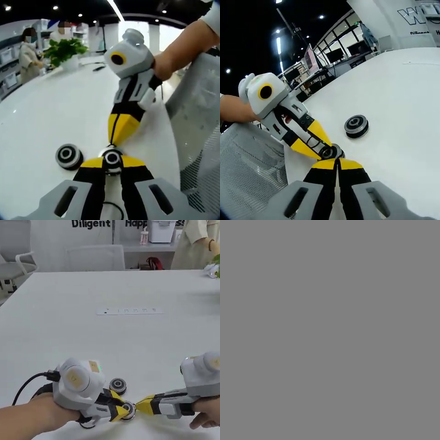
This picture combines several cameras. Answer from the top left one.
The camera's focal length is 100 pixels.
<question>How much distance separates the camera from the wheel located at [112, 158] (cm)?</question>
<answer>12.5 centimeters.</answer>
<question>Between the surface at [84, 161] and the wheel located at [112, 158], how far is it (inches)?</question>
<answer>1.9 inches.</answer>
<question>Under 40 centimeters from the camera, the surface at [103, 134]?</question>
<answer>Yes.</answer>
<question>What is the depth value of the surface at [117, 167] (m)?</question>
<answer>0.113 meters.</answer>
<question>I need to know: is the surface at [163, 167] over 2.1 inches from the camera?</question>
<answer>Yes.</answer>
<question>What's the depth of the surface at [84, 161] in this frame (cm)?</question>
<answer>13.5 centimeters.</answer>
